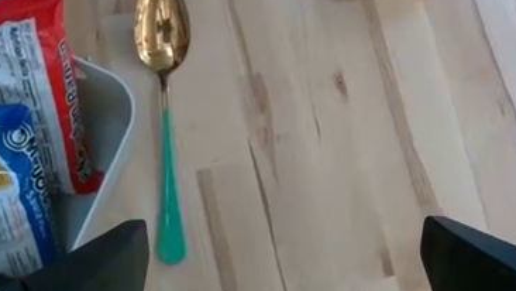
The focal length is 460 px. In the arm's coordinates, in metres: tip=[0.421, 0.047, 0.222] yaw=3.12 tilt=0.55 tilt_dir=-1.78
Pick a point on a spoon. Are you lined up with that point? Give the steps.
Spoon: at (162, 19)
Going straight down, the gripper lands at: (233, 245)
Gap right in the image ≈ -0.053 m
Gap up in the image ≈ 0.157 m
Image right, in the arm's axes = (cos(yaw), sin(yaw)) = (cos(3.12), sin(3.12)) = (-1.000, 0.022)
Image up, in the arm's axes = (-sin(yaw), cos(yaw)) = (-0.022, -1.000)
Move = gap right × image right + gap up × image up = -0.053 × (-1.000, 0.022) + 0.157 × (-0.022, -1.000) = (0.050, -0.158) m
Goal = tip + move = (0.421, 0.047) + (0.050, -0.158) = (0.471, -0.111) m
Distance to move = √(0.050² + (-0.158)²) = 0.166 m
Lined up (within 0.02 m)? 0.166 ≥ 0.02, so no
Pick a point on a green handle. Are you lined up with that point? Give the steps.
Green handle: at (172, 243)
Going straight down, the gripper lands at: (233, 245)
Gap right in the image ≈ -0.044 m
Gap up in the image ≈ 0.002 m
Image right, in the arm's axes = (cos(yaw), sin(yaw)) = (cos(3.12), sin(3.12)) = (-1.000, 0.022)
Image up, in the arm's axes = (-sin(yaw), cos(yaw)) = (-0.022, -1.000)
Move = gap right × image right + gap up × image up = -0.044 × (-1.000, 0.022) + 0.002 × (-0.022, -1.000) = (0.044, -0.003) m
Goal = tip + move = (0.421, 0.047) + (0.044, -0.003) = (0.465, 0.044) m
Distance to move = √(0.044² + (-0.003)²) = 0.044 m
Lined up (within 0.02 m)? 0.044 ≥ 0.02, so no
